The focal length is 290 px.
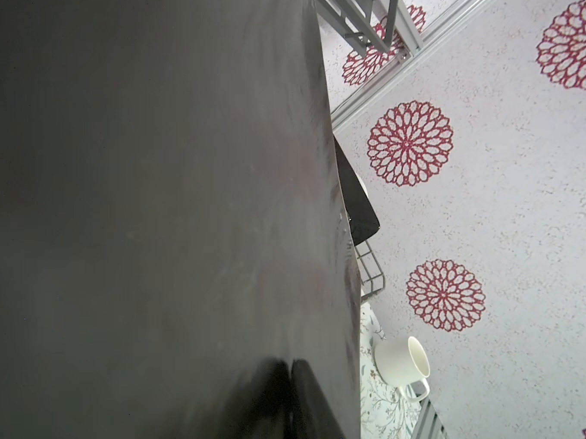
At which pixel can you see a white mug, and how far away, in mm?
[400, 361], 680 mm

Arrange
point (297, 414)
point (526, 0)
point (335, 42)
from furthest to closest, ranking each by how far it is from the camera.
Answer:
1. point (526, 0)
2. point (335, 42)
3. point (297, 414)

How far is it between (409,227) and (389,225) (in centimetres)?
5.1

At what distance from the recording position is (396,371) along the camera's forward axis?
2.248 feet

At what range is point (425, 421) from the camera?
761mm

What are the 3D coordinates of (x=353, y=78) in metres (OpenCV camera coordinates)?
(0.154, -0.349, 0.776)

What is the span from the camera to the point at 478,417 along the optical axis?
2.536ft

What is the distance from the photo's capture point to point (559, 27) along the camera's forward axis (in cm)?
64.6

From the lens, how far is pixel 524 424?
28.67 inches

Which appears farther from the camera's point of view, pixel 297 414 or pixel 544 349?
pixel 544 349

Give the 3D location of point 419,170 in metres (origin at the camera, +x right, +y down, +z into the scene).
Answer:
(0.328, -0.123, 0.804)

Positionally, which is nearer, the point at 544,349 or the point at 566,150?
the point at 566,150

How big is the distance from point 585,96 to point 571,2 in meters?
0.18

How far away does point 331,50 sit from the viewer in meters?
0.64

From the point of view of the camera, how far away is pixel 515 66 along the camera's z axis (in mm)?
686

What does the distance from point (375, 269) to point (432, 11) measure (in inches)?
24.40

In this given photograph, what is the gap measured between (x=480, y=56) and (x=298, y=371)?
86.4 cm

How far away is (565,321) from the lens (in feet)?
2.23
